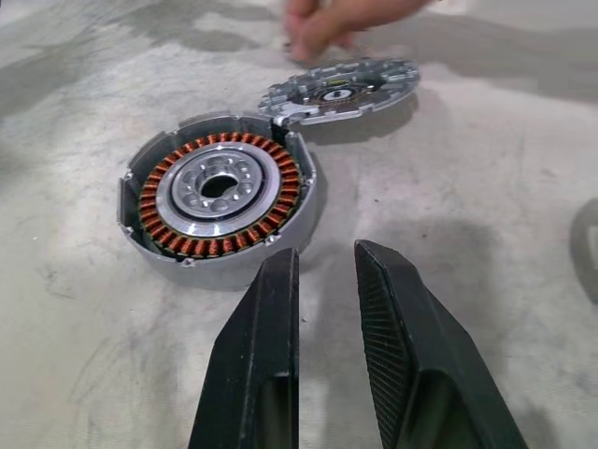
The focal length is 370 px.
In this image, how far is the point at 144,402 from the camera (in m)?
0.14

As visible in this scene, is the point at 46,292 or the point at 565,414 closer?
the point at 565,414

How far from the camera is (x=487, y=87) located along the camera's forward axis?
22.7 cm

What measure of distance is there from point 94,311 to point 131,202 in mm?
51

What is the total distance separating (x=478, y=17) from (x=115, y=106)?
27.4 centimetres

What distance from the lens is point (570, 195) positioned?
6.95 inches

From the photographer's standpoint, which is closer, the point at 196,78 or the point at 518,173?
the point at 518,173

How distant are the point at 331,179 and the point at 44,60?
0.851 feet

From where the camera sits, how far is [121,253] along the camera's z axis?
0.18 m

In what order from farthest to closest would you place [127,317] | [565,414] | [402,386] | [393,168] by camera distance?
1. [393,168]
2. [127,317]
3. [565,414]
4. [402,386]

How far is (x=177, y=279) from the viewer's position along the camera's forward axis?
0.519ft

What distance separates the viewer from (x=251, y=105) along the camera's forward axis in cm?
23.5

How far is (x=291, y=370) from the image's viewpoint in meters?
0.06

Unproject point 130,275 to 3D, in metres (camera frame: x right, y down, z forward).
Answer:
(-0.077, 0.023, 0.170)

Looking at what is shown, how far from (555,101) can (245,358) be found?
0.799ft

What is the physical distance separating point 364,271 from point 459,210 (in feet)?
0.35

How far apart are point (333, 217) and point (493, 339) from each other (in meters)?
0.09

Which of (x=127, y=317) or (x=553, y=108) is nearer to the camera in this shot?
(x=127, y=317)

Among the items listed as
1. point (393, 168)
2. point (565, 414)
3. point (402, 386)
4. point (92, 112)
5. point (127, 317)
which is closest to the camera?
point (402, 386)

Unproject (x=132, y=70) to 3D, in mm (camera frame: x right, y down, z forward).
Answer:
(-121, -115, 269)

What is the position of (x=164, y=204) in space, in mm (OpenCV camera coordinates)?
(-59, -9, 166)

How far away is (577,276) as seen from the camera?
6.04 inches

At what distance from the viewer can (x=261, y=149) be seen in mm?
180
